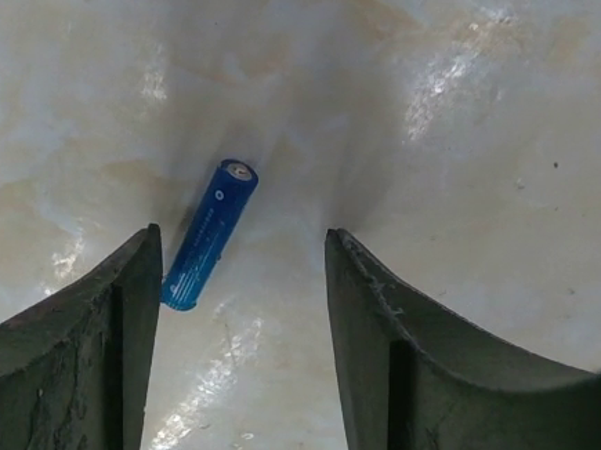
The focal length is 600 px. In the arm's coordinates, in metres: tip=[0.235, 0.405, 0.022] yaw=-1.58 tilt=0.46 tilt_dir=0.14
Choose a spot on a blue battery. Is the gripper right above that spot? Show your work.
Blue battery: at (235, 178)
Where the gripper would land: (244, 228)
Offset right in the image ≈ -0.002 m
Offset up in the image ≈ 0.016 m
Image right, in the arm's axes = (cos(yaw), sin(yaw)) = (cos(-1.58), sin(-1.58)) = (-0.009, -1.000)
Image up, in the arm's axes = (-sin(yaw), cos(yaw)) = (1.000, -0.009)
Move = offset right · image right + offset up · image up = -0.002 · (-0.009, -1.000) + 0.016 · (1.000, -0.009) = (0.016, 0.002) m
Goal = tip + move = (0.235, 0.405) + (0.016, 0.002) = (0.251, 0.407) m
Distance to move = √(0.016² + 0.002²) = 0.016 m
Lined up (within 0.02 m)? 0.016 < 0.02, so yes
